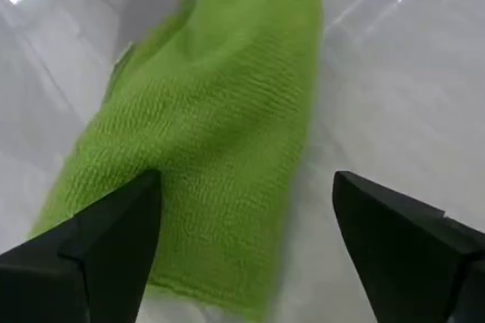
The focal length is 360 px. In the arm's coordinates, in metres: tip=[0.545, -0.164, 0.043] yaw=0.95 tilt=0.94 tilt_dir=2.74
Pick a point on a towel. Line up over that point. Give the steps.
Towel: pixel (217, 115)
Going straight down, the gripper lands at: (264, 211)
Error right in the image ~ -0.009 m
Error up in the image ~ 0.025 m
Image right, in the arm's axes = (cos(yaw), sin(yaw)) = (cos(0.95), sin(0.95)) = (0.582, 0.813)
Image up, in the arm's axes = (-sin(yaw), cos(yaw)) = (-0.813, 0.582)
Move = error right * image right + error up * image up = -0.009 * (0.582, 0.813) + 0.025 * (-0.813, 0.582) = (-0.026, 0.007) m
Goal = tip + move = (0.545, -0.164) + (-0.026, 0.007) = (0.519, -0.157) m
Length of the move = sqrt((-0.026)**2 + 0.007**2) = 0.027 m
Lined up before the move (within 0.02 m)? 0.027 >= 0.02, so no
